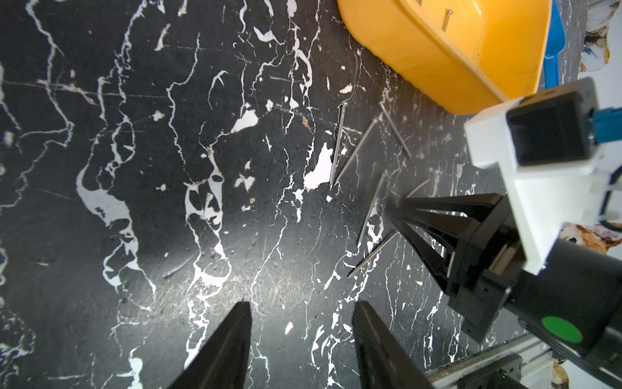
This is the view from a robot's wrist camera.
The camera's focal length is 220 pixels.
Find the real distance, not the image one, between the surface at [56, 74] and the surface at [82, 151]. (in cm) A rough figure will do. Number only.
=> 4
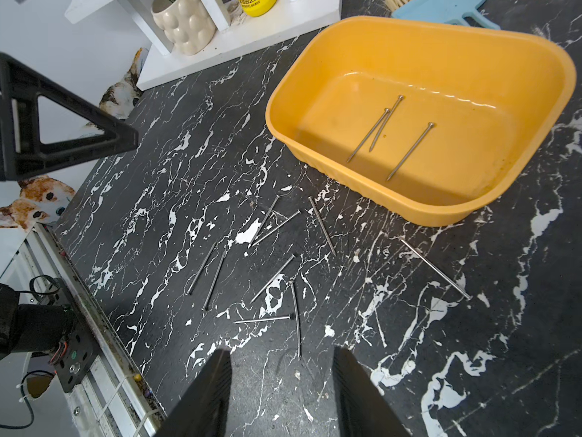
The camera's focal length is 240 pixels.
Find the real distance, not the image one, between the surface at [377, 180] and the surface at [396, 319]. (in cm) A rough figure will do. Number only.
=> 13
